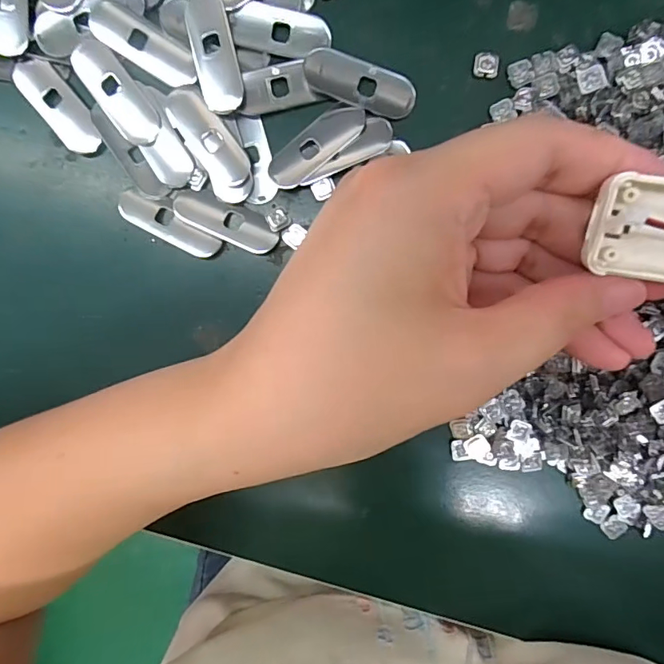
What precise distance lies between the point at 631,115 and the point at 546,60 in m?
0.043

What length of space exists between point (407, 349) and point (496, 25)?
18.0cm

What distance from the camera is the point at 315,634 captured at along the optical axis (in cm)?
20.5

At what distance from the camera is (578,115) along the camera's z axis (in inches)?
7.92

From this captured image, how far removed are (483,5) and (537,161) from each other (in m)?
0.142

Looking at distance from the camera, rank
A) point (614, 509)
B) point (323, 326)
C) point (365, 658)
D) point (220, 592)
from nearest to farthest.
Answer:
1. point (323, 326)
2. point (365, 658)
3. point (614, 509)
4. point (220, 592)

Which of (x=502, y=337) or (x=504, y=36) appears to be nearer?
(x=502, y=337)

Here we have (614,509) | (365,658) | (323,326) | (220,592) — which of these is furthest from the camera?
(220,592)

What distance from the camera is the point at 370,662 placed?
0.198 meters

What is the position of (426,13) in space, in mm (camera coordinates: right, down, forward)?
(42, -141, 208)

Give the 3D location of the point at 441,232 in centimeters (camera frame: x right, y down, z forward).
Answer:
(2.3, -2.1, 10.1)

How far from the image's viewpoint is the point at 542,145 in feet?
0.359

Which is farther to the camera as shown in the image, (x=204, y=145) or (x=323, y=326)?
(x=204, y=145)

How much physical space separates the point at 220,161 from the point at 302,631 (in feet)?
0.705

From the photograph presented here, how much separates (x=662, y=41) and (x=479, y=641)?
291 mm

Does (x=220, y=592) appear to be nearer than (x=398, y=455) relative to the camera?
No

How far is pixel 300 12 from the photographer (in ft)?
0.681

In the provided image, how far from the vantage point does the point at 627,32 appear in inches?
7.87

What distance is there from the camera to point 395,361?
0.345 feet

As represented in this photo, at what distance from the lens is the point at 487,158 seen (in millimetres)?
105

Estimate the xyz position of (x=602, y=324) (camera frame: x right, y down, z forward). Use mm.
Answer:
(78, -2, 136)

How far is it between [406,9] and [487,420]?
18.9 cm

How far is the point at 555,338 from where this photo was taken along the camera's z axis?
0.118 m
